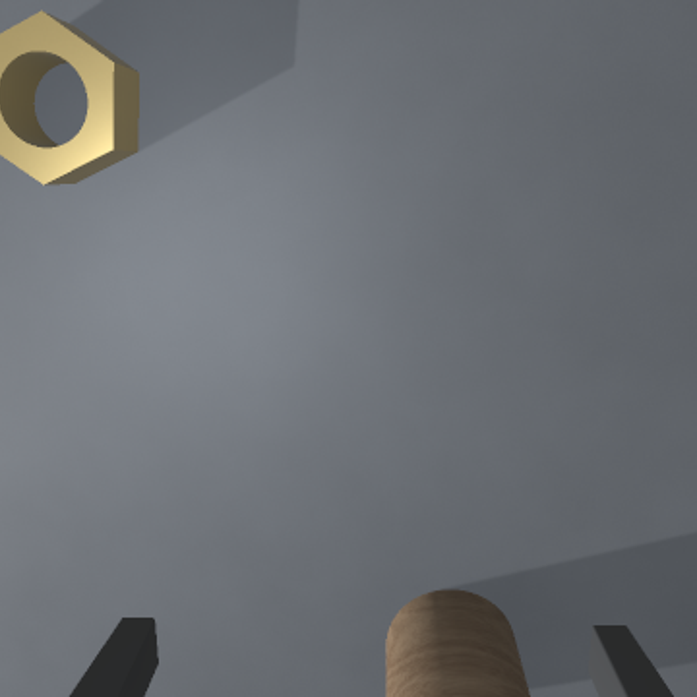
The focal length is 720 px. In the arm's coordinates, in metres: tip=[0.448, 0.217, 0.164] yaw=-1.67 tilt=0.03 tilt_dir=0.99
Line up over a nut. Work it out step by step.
Nut: at (14, 99)
Going straight down, the gripper lands at: (380, 438)
Error right in the picture ≈ -0.103 m
Error up in the picture ≈ 0.102 m
Picture right, in the arm's axes = (cos(yaw), sin(yaw)) = (cos(-1.67), sin(-1.67)) = (-0.099, -0.995)
Picture up, in the arm's axes = (-sin(yaw), cos(yaw)) = (0.995, -0.099)
Move = error right × picture right + error up × picture up = -0.103 × (-0.099, -0.995) + 0.102 × (0.995, -0.099) = (0.112, 0.092) m
New position = tip + move = (0.448, 0.217) + (0.112, 0.092) = (0.560, 0.309) m
Distance to move = √(0.112² + 0.092²) = 0.145 m
Lined up already (within 0.02 m)? 0.145 ≥ 0.02, so no
